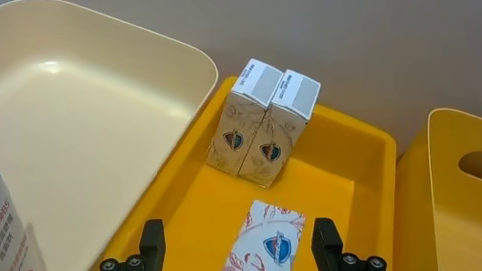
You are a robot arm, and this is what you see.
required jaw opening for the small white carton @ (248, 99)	34 millimetres
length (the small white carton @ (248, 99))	111 millimetres
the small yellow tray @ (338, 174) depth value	393 millimetres
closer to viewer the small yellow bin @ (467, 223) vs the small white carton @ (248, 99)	The small white carton
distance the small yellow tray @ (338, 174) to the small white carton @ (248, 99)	157 millimetres
